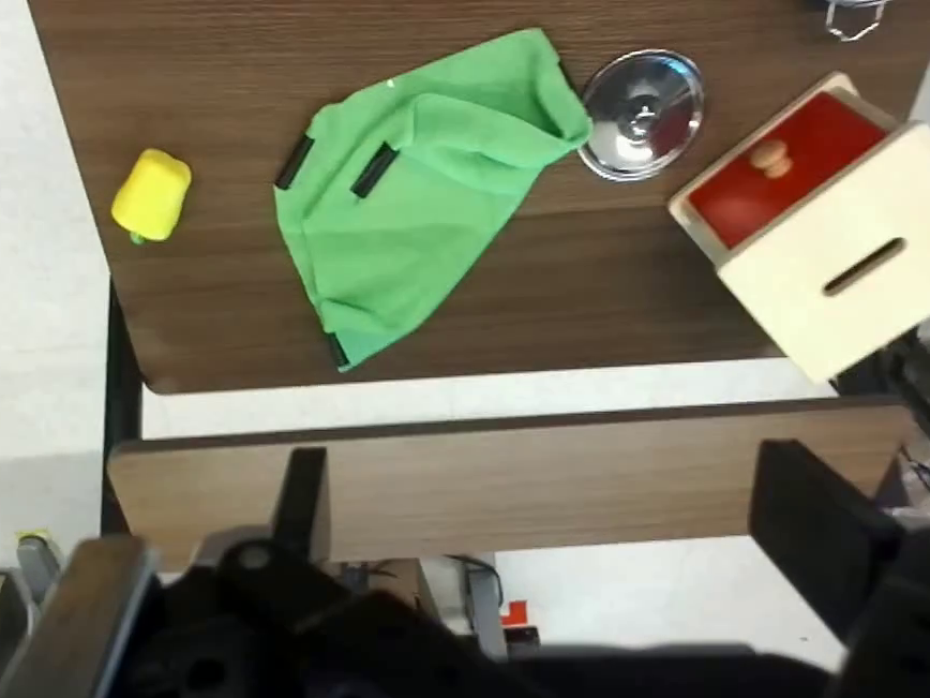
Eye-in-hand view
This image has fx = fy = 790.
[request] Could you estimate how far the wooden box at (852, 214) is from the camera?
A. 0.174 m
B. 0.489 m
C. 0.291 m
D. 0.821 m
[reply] B
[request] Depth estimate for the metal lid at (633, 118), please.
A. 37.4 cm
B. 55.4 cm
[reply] B
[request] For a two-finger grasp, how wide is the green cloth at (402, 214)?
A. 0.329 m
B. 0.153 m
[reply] B
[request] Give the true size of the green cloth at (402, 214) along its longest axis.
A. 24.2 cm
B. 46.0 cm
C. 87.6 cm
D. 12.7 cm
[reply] A
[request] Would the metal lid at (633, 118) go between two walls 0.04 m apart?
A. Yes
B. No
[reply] B
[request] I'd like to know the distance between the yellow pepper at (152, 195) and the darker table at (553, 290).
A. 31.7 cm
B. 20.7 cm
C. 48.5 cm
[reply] A
